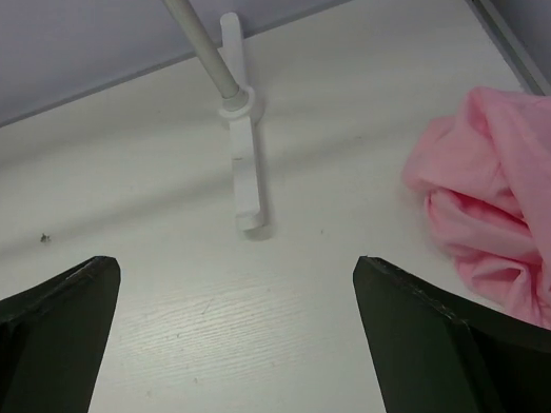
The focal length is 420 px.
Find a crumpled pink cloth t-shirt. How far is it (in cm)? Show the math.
Position in the image: (496, 194)
Edge pixels: (488, 87), (488, 298)
Size in pixels = 298 - 87 = 211 px
Physical size ~ 18.4 cm
Distance = focal length * physical size / size in pixels = 420 * 18.4 / 211 = 36.6 cm
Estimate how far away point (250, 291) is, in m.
0.435
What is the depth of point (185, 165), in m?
0.548
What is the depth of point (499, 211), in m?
0.358
